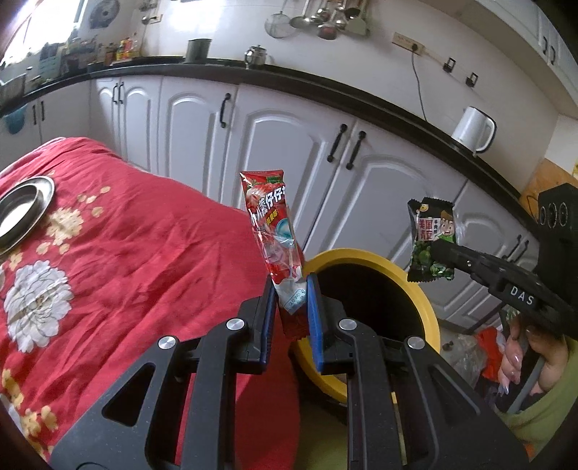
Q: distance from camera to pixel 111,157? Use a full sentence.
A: In camera coordinates, pixel 111,157 has a depth of 322 millimeters.
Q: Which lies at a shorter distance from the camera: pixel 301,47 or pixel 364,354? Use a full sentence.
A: Depth-wise, of pixel 301,47 and pixel 364,354, the nearer is pixel 364,354.
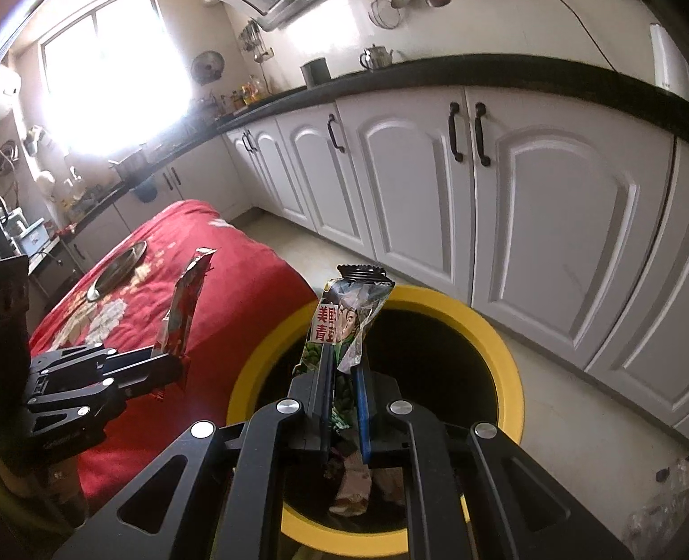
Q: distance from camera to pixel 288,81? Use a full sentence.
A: In camera coordinates, pixel 288,81 has a depth of 1551 millimeters.
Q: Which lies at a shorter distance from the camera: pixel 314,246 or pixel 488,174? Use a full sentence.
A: Depth-wise, of pixel 314,246 and pixel 488,174, the nearer is pixel 488,174.
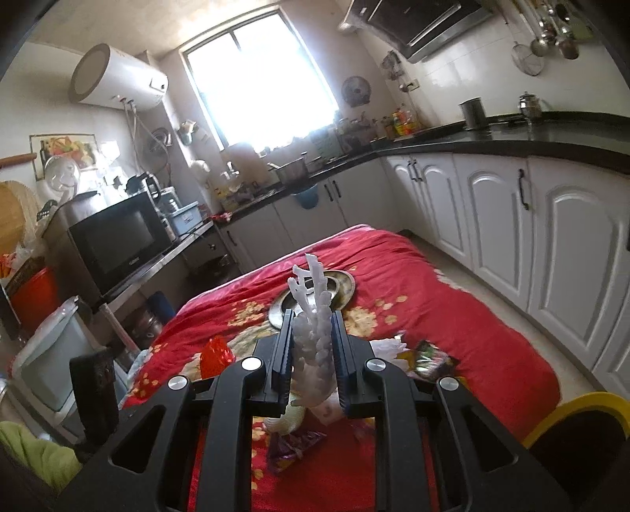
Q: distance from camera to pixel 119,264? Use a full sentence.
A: In camera coordinates, pixel 119,264 has a depth of 626 millimeters.
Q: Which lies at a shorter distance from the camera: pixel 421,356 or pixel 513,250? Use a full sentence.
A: Depth-wise, of pixel 421,356 and pixel 513,250, the nearer is pixel 421,356.
